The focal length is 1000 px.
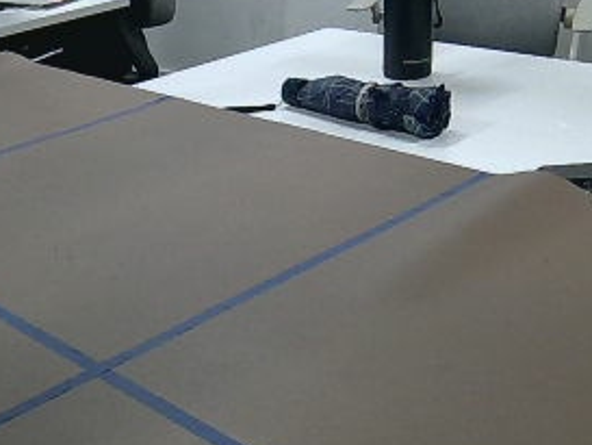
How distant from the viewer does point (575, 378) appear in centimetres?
55.3

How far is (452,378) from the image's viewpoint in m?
0.56

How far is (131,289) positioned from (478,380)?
0.800 feet

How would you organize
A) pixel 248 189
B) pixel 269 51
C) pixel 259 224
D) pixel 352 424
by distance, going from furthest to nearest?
pixel 269 51, pixel 248 189, pixel 259 224, pixel 352 424

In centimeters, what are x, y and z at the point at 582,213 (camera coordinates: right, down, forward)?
(20.7, -0.6, 75.8)

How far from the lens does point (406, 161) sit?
0.88 meters

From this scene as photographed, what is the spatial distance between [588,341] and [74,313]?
1.034 feet

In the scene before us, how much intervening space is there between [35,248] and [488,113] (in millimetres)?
732

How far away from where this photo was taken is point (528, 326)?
1.990ft

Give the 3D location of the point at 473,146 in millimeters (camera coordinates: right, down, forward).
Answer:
(205, -88, 1200)

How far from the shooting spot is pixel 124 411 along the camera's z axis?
537 mm

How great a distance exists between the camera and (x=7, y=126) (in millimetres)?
1031

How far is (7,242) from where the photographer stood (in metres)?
0.75

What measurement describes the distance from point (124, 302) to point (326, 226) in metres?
0.17

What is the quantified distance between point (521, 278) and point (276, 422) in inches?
8.59

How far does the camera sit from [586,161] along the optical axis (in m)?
1.14

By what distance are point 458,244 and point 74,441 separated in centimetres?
32.1

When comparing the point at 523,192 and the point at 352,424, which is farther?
the point at 523,192

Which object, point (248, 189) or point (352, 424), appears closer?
point (352, 424)

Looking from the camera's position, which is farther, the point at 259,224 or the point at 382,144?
the point at 382,144

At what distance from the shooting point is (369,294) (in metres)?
0.65

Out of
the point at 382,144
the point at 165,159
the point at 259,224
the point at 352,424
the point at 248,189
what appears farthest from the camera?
the point at 382,144

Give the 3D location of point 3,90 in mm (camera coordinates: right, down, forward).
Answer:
(-346, -157, 1160)
